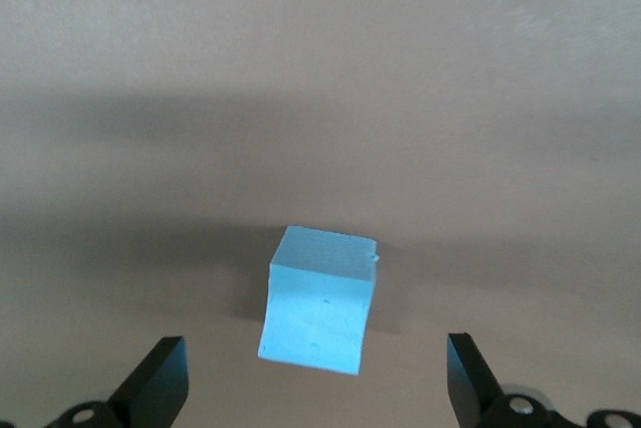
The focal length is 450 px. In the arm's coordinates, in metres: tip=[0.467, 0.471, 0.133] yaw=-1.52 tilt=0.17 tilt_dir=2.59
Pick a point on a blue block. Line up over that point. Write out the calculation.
Blue block: at (318, 301)
Going straight down, the gripper lands at: (347, 223)
Offset right in the image ≈ -0.010 m
Offset up in the image ≈ -0.020 m
Image right, in the arm's axes = (cos(yaw), sin(yaw)) = (cos(-1.52), sin(-1.52)) = (0.051, -0.999)
Image up, in the arm's axes = (-sin(yaw), cos(yaw)) = (0.999, 0.051)
Move = offset right * image right + offset up * image up = -0.010 * (0.051, -0.999) + (-0.020) * (0.999, 0.051) = (-0.020, 0.009) m
Target = tip + move = (0.467, 0.471) + (-0.020, 0.009) = (0.447, 0.480) m
Length of the move = sqrt((-0.020)^2 + 0.009^2) = 0.022 m
Lined up before the move (within 0.02 m)? 0.022 >= 0.02, so no
